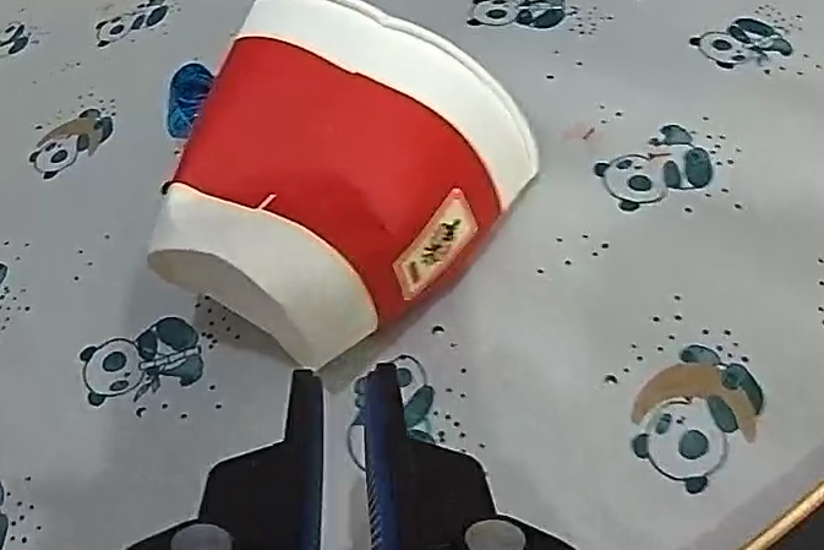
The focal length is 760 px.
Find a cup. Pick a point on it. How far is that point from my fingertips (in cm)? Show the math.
Where the fingertips would meet: at (347, 418), depth: about 12.9 cm
Cup: at (352, 161), depth: about 17.9 cm
Ahead = object depth - fingertip depth = 17.9 - 12.9 = 5.0 cm
Right of the fingertips: about 0.2 cm
Down from the fingertips: about -4.8 cm
Distance = sqrt(ahead^2 + right^2 + down^2) = sqrt(5.0^2 + 0.2^2 + (-4.8)^2) = 6.9 cm
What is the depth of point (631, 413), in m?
0.159
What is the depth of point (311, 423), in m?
0.100
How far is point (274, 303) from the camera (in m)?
0.165
